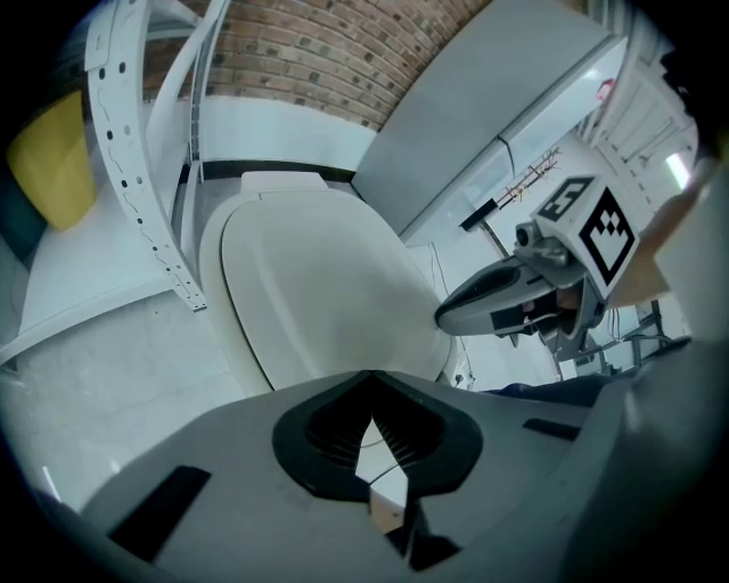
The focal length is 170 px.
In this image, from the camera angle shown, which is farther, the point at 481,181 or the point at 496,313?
the point at 481,181

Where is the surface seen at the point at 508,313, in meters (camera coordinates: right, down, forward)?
(0.112, 0.020, 0.113)

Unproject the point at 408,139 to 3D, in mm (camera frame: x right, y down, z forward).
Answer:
(195, -711, 652)

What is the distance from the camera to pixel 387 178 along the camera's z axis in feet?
2.67

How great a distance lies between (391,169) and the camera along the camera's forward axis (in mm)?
780

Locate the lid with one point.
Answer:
(320, 297)

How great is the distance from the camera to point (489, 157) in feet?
1.54

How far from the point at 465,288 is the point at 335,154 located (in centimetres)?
101.0

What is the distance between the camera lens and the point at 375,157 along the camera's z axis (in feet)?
2.69

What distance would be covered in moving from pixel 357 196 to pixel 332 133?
1.288 ft

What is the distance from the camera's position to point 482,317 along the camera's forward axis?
128 mm

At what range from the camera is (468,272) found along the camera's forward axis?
131.2 centimetres

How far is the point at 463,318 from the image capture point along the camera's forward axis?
14.0 cm

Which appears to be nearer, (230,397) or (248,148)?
(230,397)

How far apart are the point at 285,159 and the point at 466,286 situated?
96.0cm

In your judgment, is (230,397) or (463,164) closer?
(230,397)

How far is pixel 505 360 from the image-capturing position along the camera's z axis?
111.4 centimetres

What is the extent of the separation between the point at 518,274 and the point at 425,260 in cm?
100.2
